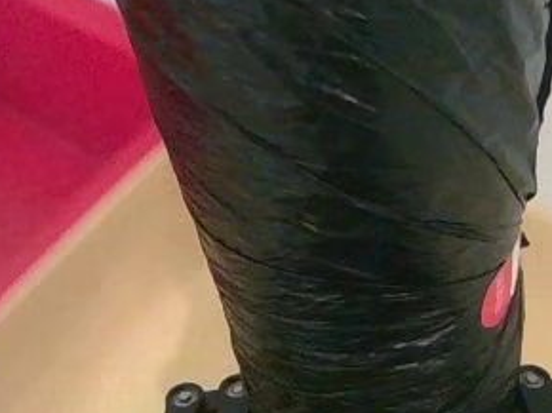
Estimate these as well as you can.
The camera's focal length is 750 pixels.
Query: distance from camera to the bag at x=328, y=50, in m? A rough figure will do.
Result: ~0.07 m
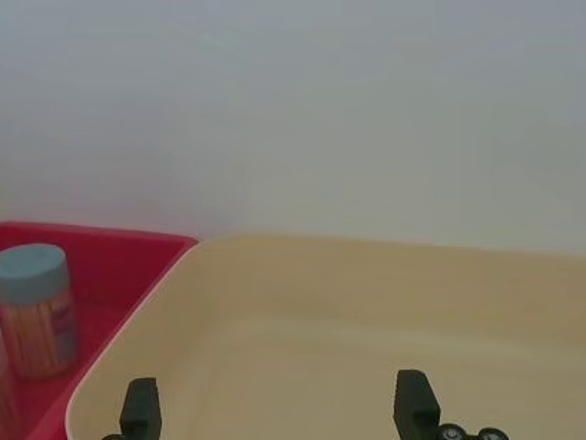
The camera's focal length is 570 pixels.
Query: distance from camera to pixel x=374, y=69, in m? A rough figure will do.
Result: ~0.37 m
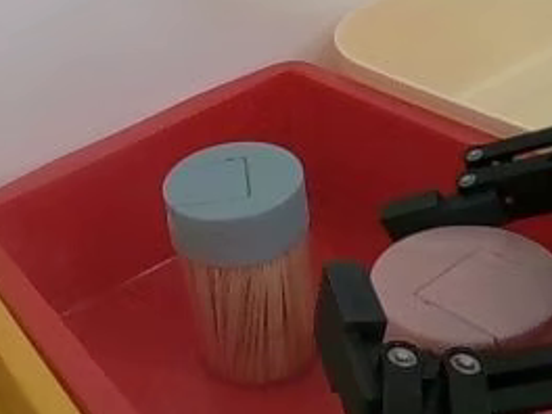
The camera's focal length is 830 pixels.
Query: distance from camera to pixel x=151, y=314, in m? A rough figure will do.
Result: ~0.37 m
